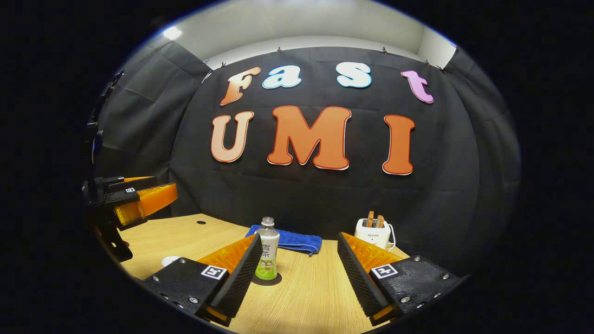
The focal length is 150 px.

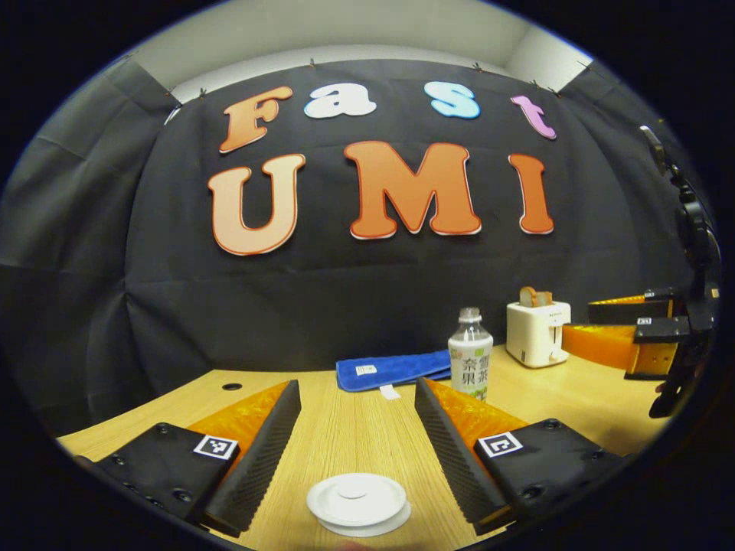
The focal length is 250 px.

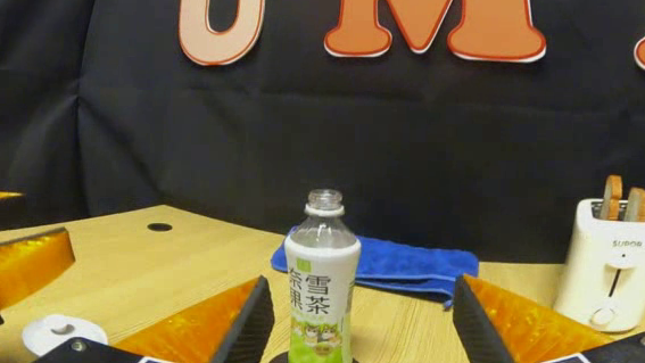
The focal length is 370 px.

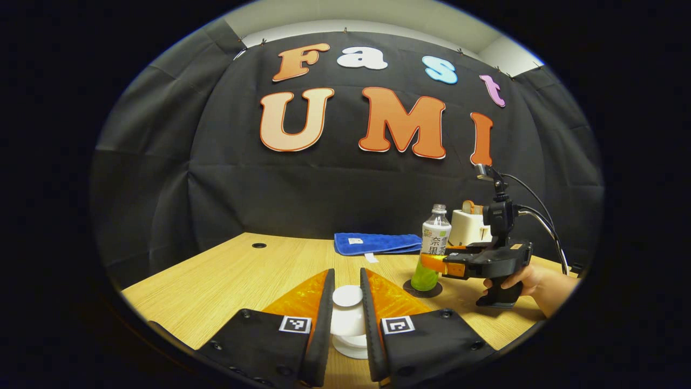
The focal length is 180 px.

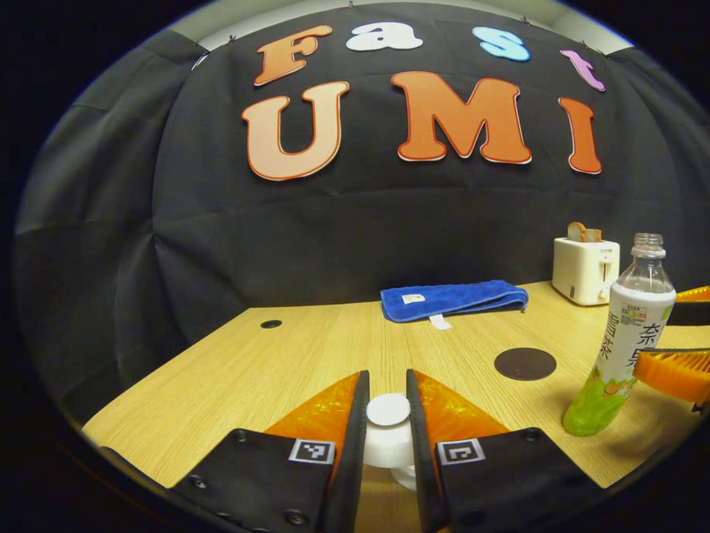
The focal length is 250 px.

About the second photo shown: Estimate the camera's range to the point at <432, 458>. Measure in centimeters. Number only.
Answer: 23.7
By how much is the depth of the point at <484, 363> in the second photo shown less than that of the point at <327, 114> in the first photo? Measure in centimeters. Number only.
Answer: 31.4
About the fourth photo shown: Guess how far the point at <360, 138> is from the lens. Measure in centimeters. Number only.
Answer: 61.6
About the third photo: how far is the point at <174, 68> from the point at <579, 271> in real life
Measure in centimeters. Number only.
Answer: 80.7
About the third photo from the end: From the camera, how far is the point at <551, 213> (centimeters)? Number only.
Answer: 44.8
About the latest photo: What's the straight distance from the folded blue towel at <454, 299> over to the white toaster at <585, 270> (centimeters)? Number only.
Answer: 32.5
